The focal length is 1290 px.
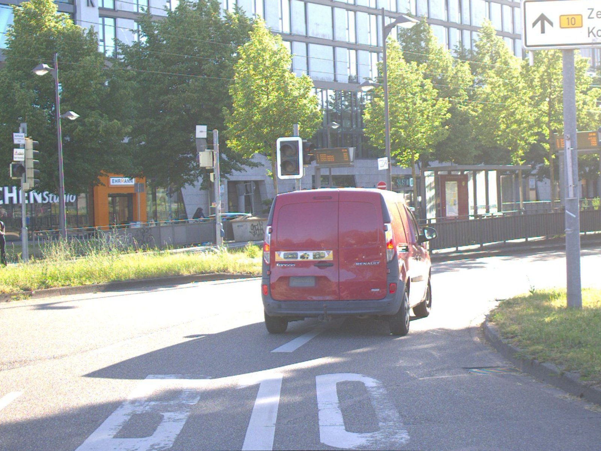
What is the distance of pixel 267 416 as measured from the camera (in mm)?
9622

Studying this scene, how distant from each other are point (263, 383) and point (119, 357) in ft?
8.54

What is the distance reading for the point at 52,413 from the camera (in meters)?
9.92

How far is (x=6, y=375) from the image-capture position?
12.3 meters

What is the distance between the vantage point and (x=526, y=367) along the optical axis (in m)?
12.4

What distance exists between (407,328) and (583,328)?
2.18 m

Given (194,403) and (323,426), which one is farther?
(194,403)

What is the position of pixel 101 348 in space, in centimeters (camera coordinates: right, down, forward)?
(-225, 138, 1458)

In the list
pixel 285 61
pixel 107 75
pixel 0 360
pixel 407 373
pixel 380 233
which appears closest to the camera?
pixel 407 373

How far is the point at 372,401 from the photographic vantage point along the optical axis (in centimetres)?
1048

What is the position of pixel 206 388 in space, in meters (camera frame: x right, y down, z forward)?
(-0.82, 1.42, 11.28)

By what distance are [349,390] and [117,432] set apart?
264 cm

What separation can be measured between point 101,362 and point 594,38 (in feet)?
26.9

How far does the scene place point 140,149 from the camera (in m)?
63.3

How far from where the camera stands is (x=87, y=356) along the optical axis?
539 inches

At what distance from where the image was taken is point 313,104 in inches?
1915

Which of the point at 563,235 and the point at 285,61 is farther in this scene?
the point at 285,61

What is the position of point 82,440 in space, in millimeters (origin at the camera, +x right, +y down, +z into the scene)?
(-1478, 1448, 8758)

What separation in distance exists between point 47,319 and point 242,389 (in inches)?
282

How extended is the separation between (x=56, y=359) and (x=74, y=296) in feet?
26.9

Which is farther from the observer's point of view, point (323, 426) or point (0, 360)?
point (0, 360)

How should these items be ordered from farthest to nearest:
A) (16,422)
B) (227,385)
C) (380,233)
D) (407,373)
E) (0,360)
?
(380,233) > (0,360) > (407,373) > (227,385) > (16,422)

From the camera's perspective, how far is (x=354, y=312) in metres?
14.6
